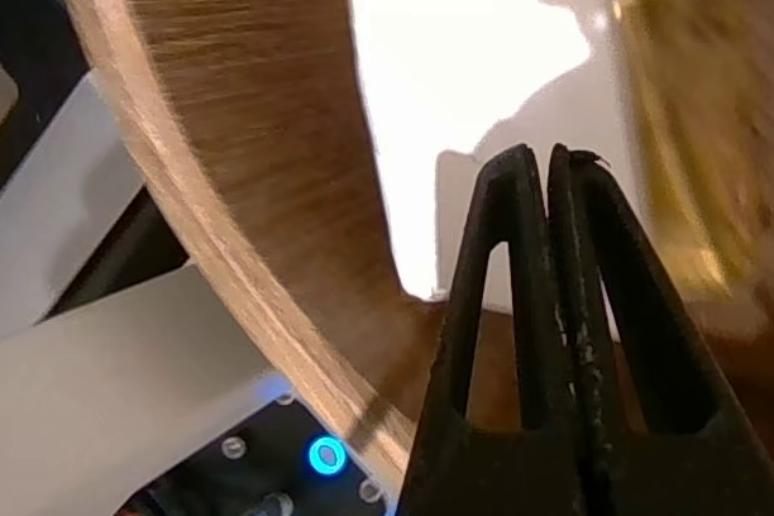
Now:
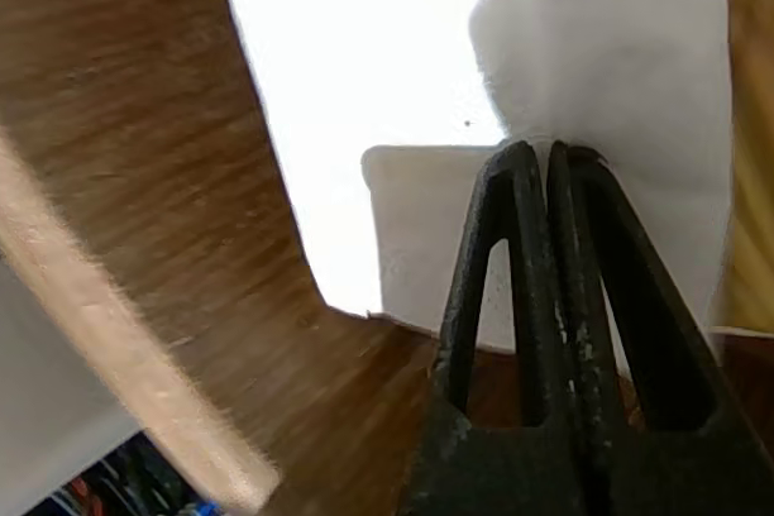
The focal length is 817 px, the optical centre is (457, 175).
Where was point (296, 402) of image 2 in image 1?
[388, 359]
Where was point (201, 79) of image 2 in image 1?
[310, 148]
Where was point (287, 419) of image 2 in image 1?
[384, 369]
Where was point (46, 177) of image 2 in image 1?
[226, 201]
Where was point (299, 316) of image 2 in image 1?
[384, 306]
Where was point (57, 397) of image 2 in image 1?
[196, 374]
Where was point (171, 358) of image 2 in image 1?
[309, 322]
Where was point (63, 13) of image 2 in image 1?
[231, 97]
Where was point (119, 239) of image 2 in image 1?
[271, 245]
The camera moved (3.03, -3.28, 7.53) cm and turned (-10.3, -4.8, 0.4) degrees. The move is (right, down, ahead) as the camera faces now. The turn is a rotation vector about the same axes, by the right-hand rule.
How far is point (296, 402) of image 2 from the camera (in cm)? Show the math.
Match in image 1: (388, 359)
Lens distortion: small
With the camera's turn undone = (388, 359) rotated by (10.3, 4.8, -0.4) degrees = (458, 209)
Disparity in y = 209 − 402 = -193 px
Pixels from centre = 209 − 175 = 34 px
Depth = (focal length × move down − pixels from centre × move ahead) / disparity = (817 × (-3.28) − 34 × 7.53) / (-193) = (-2679.76 − 256.02) / (-193) = -2935.78 / (-193) = 15.2 cm
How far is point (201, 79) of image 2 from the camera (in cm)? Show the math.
Match in image 1: (310, 148)
Lens distortion: small
With the camera's turn undone = (310, 148) rotated by (10.3, 4.8, -0.4) degrees = (377, 0)
Disparity in x = 377 − 201 = 176 px
Pixels from centre = 377 − 457 = -80 px
Depth = (focal length × move right − pixels from centre × move ahead) / disparity = (817 × 3.03 − (-80) × 7.53) / 176 = (2475.51 − (-602.4)) / 176 = 3077.91 / 176 = 17.5 cm
